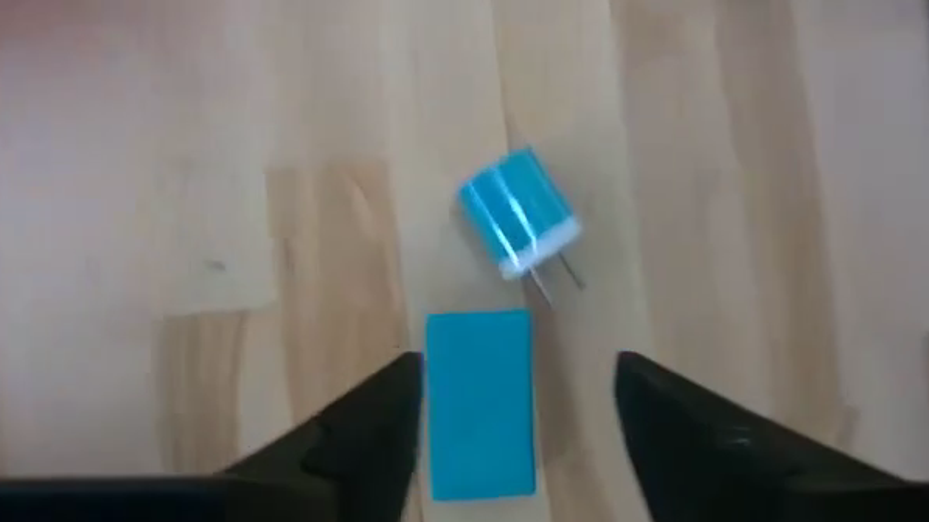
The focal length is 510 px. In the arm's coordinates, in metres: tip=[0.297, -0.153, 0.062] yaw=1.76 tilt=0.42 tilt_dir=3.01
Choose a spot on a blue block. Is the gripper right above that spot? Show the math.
Blue block: pixel (479, 344)
Going straight down, the gripper lands at: (487, 351)
Error right in the image ≈ -0.003 m
Error up in the image ≈ 0.003 m
Image right, in the arm's axes = (cos(yaw), sin(yaw)) = (cos(1.76), sin(1.76)) = (-0.188, 0.982)
Image up, in the arm's axes = (-sin(yaw), cos(yaw)) = (-0.982, -0.188)
Move = error right × image right + error up × image up = -0.003 × (-0.188, 0.982) + 0.003 × (-0.982, -0.188) = (-0.002, -0.004) m
Goal = tip + move = (0.297, -0.153) + (-0.002, -0.004) = (0.295, -0.157) m
Length of the move = √((-0.002)² + (-0.004)²) = 0.004 m
Lined up (within 0.02 m)? 0.004 < 0.02, so yes
